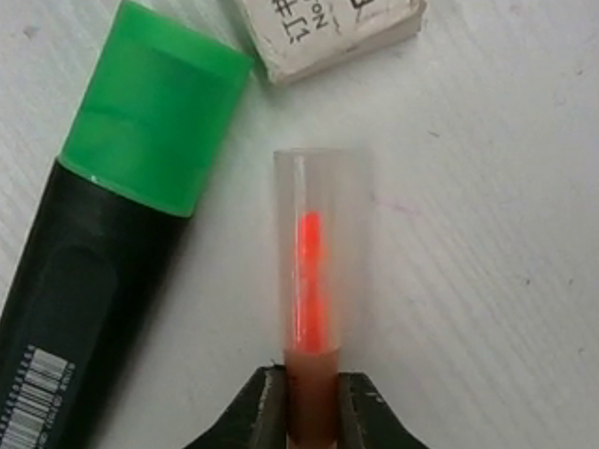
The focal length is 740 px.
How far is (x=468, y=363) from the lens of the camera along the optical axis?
0.154m

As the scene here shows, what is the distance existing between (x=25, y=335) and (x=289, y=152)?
62 mm

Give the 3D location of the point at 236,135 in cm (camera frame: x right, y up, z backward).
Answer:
(-1.2, 1.7, -14.8)

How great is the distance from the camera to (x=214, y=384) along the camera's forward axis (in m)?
0.155

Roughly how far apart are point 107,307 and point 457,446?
80 mm

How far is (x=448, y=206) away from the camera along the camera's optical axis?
5.89 inches

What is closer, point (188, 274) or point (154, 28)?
point (154, 28)

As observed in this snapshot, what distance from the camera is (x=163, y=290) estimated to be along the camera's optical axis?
15.2 cm

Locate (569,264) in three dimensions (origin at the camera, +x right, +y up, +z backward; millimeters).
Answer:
(56, -8, -151)

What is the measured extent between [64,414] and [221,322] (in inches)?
1.42

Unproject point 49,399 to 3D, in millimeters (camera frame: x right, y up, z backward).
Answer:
(-49, -34, -143)

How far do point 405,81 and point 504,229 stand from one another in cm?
3.6

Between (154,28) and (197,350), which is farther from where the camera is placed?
(197,350)

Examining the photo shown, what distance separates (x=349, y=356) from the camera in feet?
0.505

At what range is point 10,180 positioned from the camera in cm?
14.9

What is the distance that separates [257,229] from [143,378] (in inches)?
1.59

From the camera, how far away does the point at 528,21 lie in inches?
5.69

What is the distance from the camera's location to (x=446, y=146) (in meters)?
0.148

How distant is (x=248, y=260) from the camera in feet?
0.496

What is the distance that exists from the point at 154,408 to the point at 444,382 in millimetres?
62
